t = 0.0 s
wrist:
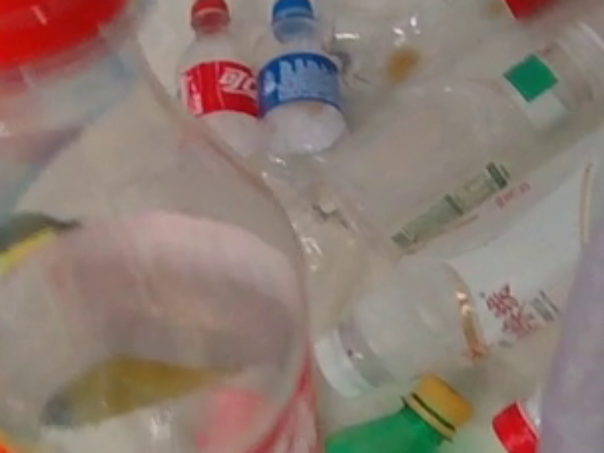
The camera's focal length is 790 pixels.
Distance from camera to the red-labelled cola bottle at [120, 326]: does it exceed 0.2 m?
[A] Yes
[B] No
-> B
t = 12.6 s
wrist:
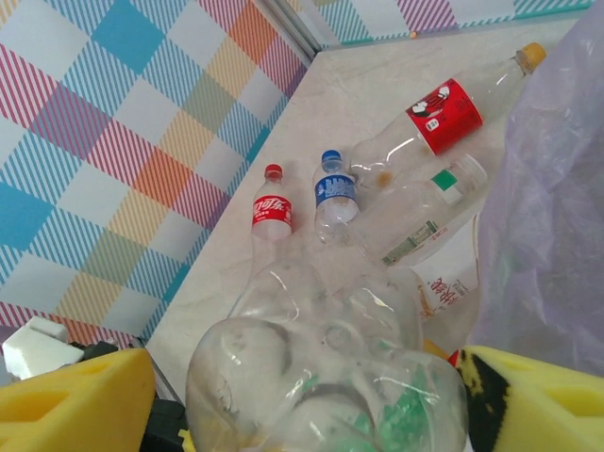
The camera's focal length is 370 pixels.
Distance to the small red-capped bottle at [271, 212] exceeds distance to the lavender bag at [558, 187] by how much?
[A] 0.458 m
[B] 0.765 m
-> A
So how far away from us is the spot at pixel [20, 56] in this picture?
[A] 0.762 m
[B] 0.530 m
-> B
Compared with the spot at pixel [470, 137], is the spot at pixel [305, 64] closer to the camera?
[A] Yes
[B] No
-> B
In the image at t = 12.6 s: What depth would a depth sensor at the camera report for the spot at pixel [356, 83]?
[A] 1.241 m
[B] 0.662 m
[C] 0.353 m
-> B
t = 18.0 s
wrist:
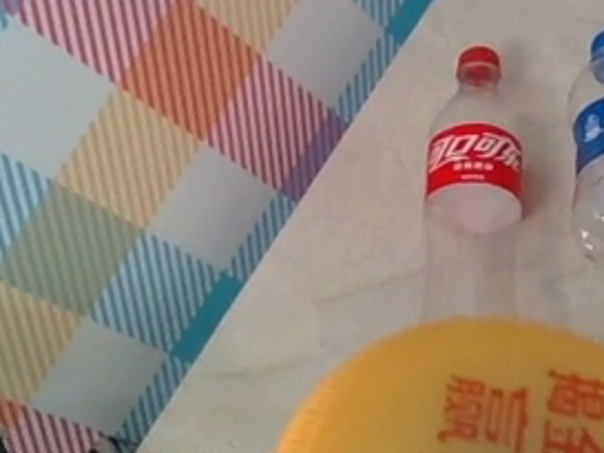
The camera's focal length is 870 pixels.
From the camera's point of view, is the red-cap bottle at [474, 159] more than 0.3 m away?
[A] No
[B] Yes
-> B
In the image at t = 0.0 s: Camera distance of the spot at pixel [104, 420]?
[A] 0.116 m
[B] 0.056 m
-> A
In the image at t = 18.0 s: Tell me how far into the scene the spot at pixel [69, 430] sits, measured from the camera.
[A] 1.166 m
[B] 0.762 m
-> B
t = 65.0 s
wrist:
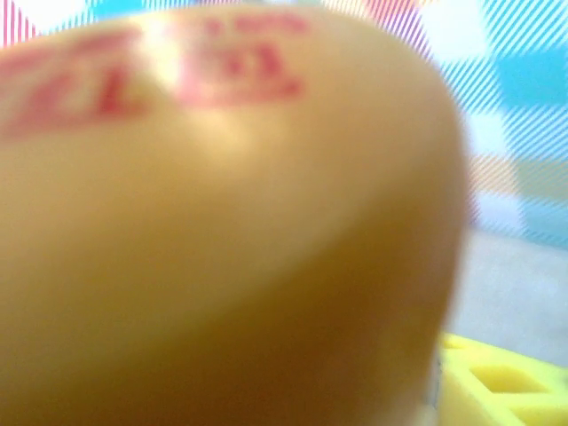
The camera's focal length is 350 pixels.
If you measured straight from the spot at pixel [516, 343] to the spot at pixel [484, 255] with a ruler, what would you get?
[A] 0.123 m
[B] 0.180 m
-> B
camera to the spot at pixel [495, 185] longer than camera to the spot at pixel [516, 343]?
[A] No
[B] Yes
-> B
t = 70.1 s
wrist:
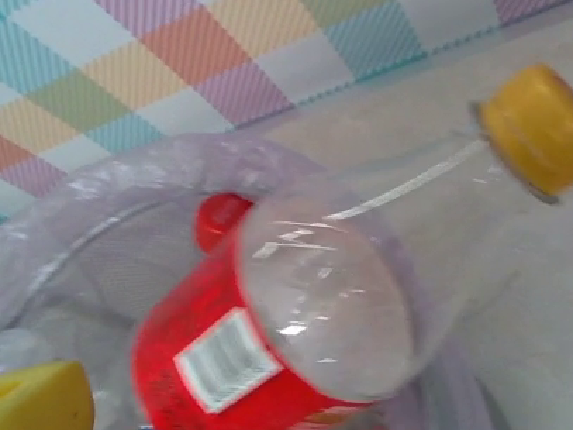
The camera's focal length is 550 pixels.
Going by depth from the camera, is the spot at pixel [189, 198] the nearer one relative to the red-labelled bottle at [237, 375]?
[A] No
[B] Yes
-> A
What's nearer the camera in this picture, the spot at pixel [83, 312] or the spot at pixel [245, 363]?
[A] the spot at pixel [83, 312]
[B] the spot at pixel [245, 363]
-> B
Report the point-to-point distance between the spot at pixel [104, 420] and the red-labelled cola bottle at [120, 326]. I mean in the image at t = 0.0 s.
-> 0.016 m.
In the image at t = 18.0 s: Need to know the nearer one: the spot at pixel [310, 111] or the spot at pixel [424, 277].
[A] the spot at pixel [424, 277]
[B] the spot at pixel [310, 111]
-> A
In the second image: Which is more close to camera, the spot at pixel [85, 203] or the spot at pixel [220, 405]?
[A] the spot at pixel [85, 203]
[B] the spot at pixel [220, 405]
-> B
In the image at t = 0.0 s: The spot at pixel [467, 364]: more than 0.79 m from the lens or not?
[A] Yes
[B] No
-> B
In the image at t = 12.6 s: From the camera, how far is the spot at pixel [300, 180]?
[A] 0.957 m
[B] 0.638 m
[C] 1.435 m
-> B
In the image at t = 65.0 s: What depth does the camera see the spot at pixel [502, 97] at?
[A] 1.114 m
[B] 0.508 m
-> B
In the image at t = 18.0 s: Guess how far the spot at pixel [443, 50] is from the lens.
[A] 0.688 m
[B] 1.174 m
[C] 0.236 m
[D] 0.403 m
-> A
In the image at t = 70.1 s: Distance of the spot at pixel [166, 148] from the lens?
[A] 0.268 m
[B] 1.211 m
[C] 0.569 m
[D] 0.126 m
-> A
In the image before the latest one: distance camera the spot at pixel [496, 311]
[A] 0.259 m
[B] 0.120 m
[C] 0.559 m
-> C
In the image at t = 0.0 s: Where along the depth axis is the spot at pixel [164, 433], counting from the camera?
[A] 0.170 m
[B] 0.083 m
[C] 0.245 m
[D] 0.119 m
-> D
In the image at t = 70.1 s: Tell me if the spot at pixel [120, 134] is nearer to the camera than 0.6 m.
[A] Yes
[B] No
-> B
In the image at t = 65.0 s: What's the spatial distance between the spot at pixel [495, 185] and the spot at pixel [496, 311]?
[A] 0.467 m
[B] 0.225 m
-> B
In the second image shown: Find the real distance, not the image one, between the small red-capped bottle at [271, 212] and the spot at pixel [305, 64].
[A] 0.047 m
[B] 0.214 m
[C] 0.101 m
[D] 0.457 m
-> D
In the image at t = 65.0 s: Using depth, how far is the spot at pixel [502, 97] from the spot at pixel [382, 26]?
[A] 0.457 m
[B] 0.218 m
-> B
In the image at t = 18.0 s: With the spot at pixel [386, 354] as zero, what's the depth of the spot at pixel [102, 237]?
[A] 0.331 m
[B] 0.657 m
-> B
